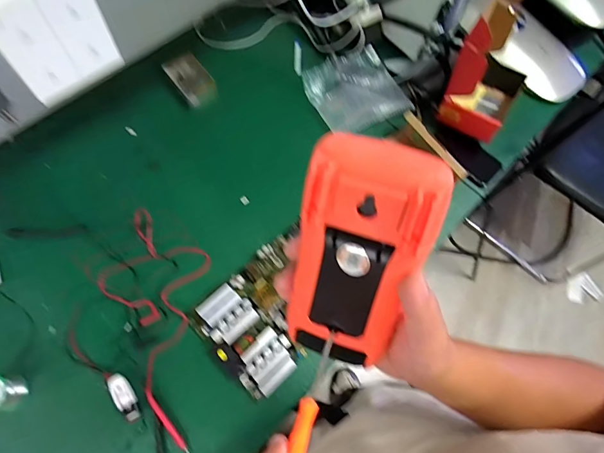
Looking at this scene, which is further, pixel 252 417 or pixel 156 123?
pixel 156 123

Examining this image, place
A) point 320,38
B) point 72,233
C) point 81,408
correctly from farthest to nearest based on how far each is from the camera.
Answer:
point 320,38 > point 72,233 > point 81,408

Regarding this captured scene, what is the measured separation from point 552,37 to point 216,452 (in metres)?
1.197

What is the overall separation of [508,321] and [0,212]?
1709 mm

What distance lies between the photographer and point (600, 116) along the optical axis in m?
1.248

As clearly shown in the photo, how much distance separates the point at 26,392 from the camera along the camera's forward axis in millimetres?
626

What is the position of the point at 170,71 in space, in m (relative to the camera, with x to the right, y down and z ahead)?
(-0.306, -0.363, 0.883)

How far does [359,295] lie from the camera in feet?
0.813

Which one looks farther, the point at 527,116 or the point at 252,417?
the point at 527,116

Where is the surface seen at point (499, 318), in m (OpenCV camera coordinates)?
(0.812, 0.379, 1.556)

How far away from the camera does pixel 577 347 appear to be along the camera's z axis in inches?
60.29

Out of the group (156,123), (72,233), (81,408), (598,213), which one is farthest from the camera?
(598,213)

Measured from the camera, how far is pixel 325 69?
0.883 metres

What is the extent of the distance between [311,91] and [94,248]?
1.838 ft

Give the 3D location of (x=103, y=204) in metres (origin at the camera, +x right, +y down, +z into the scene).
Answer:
(-0.388, -0.042, 0.742)

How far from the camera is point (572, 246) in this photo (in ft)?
5.097

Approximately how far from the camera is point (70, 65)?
344 millimetres

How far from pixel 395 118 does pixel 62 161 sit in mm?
732

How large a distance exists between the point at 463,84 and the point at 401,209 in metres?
0.706

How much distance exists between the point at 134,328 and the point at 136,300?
49 mm

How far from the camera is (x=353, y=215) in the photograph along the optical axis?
220mm

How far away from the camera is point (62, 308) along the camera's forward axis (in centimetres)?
67.5

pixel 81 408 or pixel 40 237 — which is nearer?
pixel 81 408
